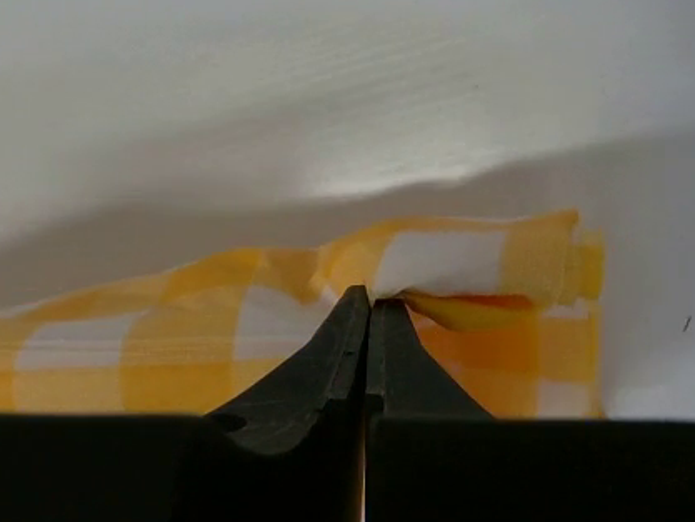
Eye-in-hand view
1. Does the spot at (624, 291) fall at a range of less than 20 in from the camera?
Yes
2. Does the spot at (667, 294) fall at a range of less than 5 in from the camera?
No
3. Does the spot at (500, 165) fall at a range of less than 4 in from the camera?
No
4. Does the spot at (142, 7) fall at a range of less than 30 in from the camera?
Yes
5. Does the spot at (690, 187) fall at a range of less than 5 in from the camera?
No
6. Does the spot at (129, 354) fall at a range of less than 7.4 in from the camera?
No
